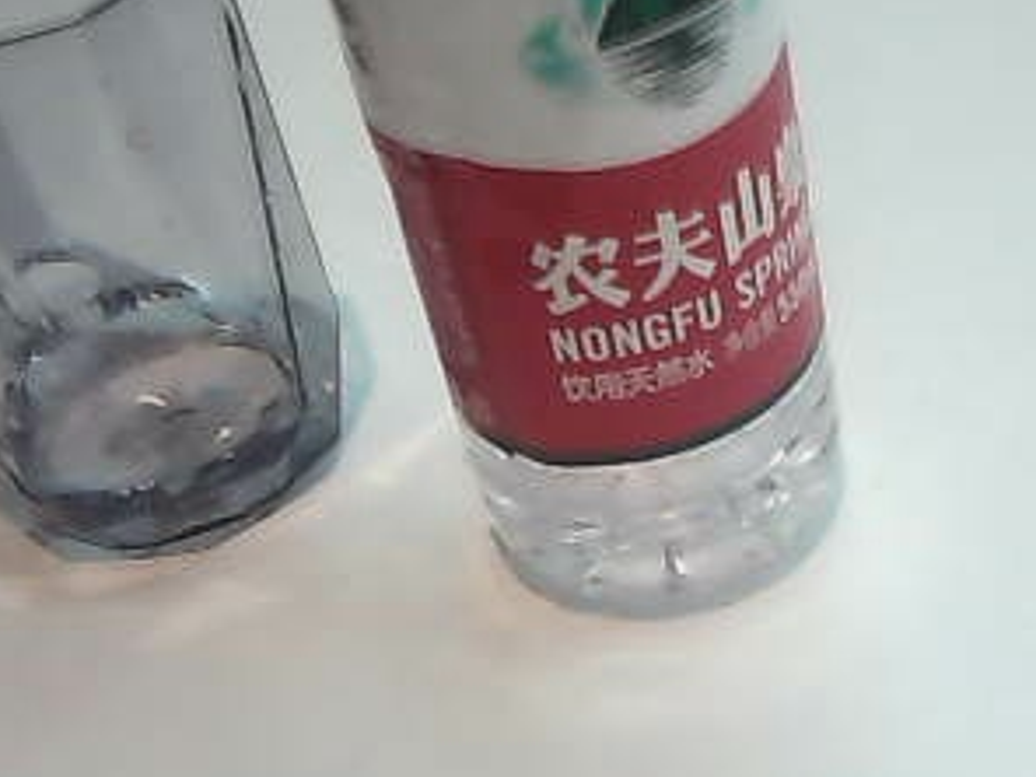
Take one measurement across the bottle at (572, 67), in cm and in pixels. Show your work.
Physical size ≈ 5.7 cm
Edge pixels: (361, 102), (783, 34)
Size in the image = √((783 − 361)² + (102 − 34)²) = 427 px
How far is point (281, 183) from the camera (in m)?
0.287
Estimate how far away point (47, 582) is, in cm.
29.6
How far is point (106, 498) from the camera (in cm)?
28.8
